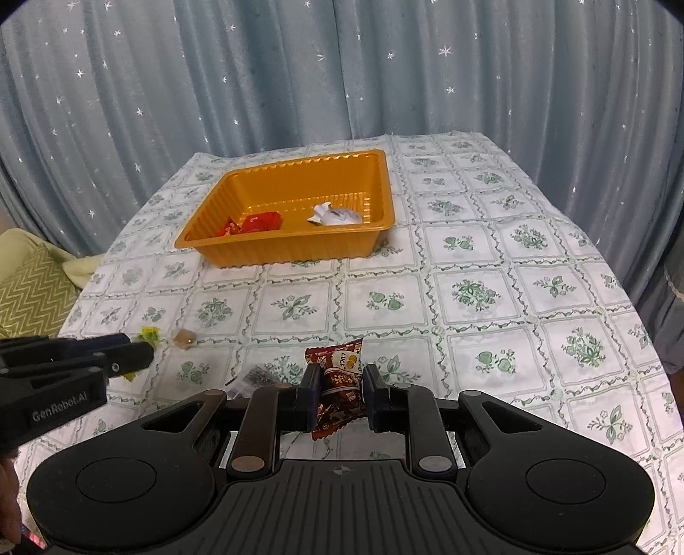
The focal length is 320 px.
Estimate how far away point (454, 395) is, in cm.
25.0
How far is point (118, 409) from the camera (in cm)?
28.0
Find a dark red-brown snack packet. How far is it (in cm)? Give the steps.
Pixel: (340, 380)
Edge pixels: (333, 346), (340, 429)
Size in the image = √((340 − 333)² + (429 − 346)²) = 83 px
True size ≈ 3.8 cm
Depth = focal length × true size ÷ size in the image = 320 × 3.8 ÷ 83 = 14.7 cm
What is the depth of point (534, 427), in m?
0.066
